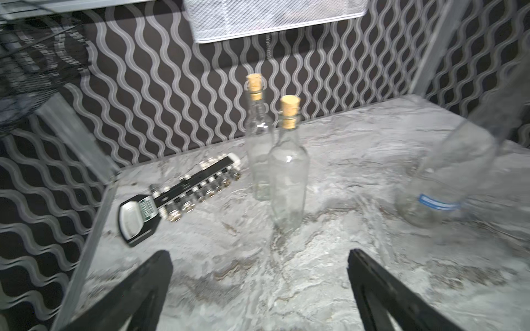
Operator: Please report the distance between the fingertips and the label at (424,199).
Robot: ~0.385 m.
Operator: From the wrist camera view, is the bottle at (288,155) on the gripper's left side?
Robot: No.
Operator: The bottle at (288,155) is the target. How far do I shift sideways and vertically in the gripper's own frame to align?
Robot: Right by 0.040 m, then down by 0.034 m.
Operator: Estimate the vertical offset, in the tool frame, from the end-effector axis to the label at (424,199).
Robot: Down by 0.130 m.
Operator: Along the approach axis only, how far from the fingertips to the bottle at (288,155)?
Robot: ~0.181 m.
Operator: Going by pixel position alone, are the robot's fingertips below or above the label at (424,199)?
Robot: Below.
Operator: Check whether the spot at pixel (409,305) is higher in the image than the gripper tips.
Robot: No.
